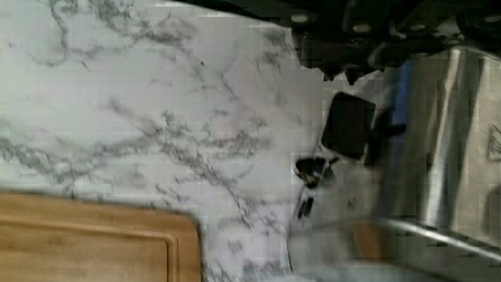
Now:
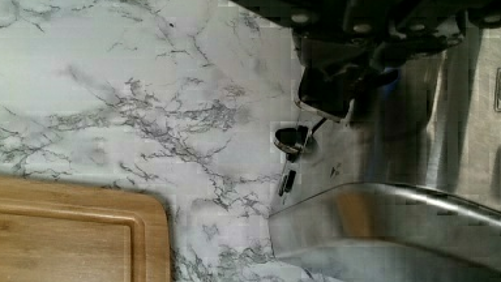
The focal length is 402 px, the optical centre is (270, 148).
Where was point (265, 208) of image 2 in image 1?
[284, 228]
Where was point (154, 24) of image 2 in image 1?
[187, 62]
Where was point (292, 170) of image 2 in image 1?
[311, 197]
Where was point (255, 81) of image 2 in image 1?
[275, 113]
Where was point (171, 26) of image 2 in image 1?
[202, 65]
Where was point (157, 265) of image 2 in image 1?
[189, 277]
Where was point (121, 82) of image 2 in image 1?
[158, 115]
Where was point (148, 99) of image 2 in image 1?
[181, 130]
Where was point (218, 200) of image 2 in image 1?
[242, 220]
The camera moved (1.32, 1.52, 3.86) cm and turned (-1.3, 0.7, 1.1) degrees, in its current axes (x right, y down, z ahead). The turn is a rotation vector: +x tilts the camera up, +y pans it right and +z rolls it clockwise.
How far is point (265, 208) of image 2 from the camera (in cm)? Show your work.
Match in image 1: (284, 228)
Lens distortion: small
Corrected for the turn = (284, 228) rotated by (1.3, -0.7, -1.1) degrees = (280, 218)
Disparity in x = 280 − 265 = 15 px
Pixels from centre = 280 − 270 = 10 px
Depth = (focal length × move right − pixels from centre × move ahead) / disparity = (402 × 1.32 − 10 × 3.86) / 15 = (530.64 − 38.6) / 15 = 492.04 / 15 = 32.8 cm
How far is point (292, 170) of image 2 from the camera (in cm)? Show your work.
Match in image 1: (311, 197)
Lens distortion: small
Corrected for the turn = (311, 197) rotated by (1.3, -0.7, -1.1) degrees = (307, 187)
Disparity in y = 187 − 170 = 17 px
Pixels from centre = 187 − 148 = 39 px
Depth = (focal length × move down − pixels from centre × move ahead) / disparity = (402 × 1.52 − 39 × 3.86) / 17 = (611.04 − 150.54) / 17 = 460.5 / 17 = 27.1 cm
